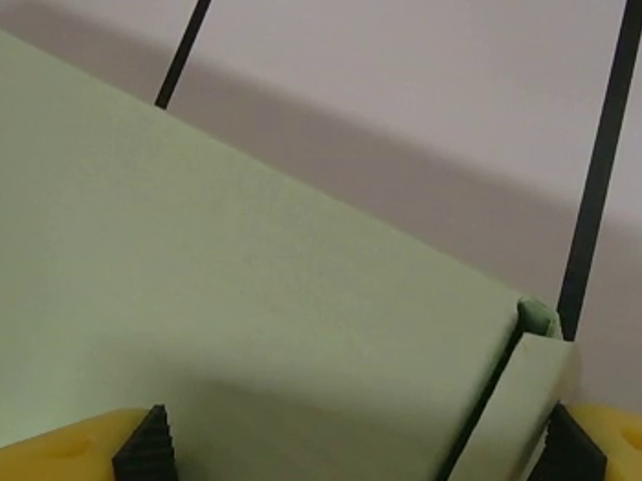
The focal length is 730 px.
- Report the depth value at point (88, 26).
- 18.8 centimeters.
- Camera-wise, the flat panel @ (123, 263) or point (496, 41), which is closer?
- The flat panel @ (123, 263).
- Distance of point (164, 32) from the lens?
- 17.7 centimeters.
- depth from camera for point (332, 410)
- 9.2 centimeters.
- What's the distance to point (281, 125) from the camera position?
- 15.6 centimeters.
